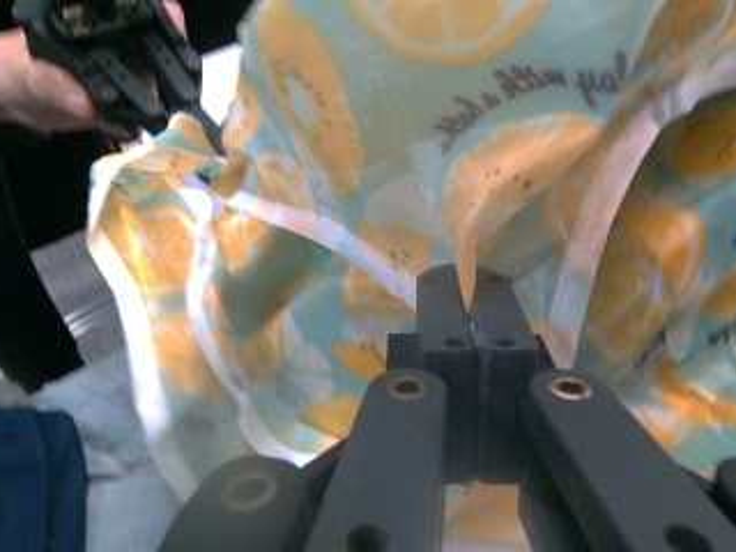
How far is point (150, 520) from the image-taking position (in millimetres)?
291

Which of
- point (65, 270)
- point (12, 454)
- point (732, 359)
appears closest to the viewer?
point (732, 359)

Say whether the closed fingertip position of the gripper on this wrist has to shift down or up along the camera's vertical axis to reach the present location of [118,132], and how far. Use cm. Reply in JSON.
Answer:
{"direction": "up", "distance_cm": 9.4}

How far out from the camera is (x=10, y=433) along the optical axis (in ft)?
1.037

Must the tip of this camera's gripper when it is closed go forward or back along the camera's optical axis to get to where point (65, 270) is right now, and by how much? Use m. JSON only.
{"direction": "forward", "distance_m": 1.494}

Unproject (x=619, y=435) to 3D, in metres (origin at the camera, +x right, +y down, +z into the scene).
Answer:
(0.031, 0.020, 0.058)

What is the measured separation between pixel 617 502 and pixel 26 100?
37.7 cm

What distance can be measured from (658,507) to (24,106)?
391mm

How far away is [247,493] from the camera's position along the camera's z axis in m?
0.056

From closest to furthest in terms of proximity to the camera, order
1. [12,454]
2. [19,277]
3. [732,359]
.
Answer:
[732,359] < [12,454] < [19,277]

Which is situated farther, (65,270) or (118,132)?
(65,270)

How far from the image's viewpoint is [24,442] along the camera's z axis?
0.312 meters

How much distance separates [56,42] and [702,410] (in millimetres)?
331

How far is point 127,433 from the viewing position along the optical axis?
33.6cm

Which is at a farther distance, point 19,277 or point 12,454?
point 19,277

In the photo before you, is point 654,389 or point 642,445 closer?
point 642,445

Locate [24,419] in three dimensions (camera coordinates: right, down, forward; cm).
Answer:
(-21.0, 8.9, 32.6)

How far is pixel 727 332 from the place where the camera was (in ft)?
0.544

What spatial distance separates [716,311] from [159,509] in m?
0.300

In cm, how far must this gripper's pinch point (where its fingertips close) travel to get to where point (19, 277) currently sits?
49.6

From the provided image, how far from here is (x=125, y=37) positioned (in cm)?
28.0

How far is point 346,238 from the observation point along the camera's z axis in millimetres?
155

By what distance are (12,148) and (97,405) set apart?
8.39 inches

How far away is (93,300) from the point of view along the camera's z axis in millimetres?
1471

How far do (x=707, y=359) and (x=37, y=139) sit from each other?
18.65 inches

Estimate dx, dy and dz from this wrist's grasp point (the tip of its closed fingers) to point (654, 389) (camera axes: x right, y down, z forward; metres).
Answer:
(0.081, 0.034, 0.055)

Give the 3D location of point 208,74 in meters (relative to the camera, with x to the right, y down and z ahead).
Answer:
(-0.162, -0.205, 0.525)
